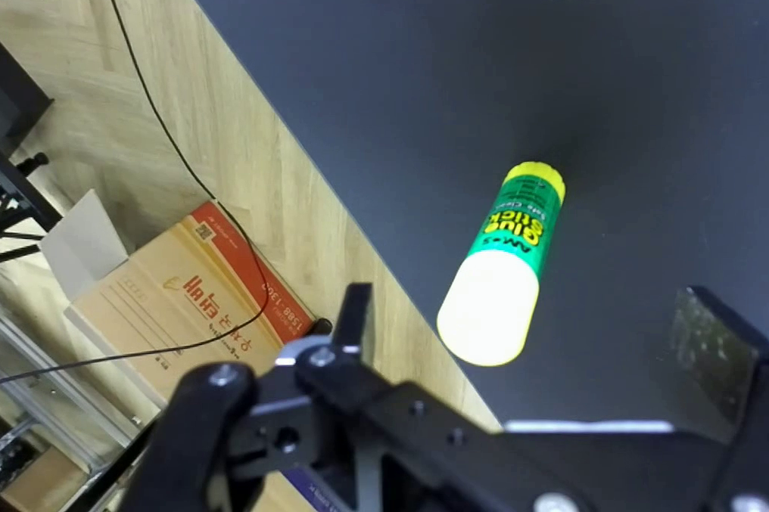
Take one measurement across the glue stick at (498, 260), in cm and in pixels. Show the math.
True span ≈ 2.7 cm
Opposite edges: (469, 251), (540, 273)
Apparent span = sqrt((540 - 469)^2 + (273 - 251)^2) = 74 px
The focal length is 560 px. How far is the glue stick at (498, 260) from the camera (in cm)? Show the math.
Depth = focal length * true span / apparent span = 560 * 2.7 / 74 = 20.4 cm
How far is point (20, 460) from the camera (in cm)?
245.8
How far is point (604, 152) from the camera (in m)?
0.254
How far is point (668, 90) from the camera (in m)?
0.232
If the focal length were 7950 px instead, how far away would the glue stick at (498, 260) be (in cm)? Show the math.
Depth = focal length * true span / apparent span = 7950 * 2.7 / 74 = 290.1 cm
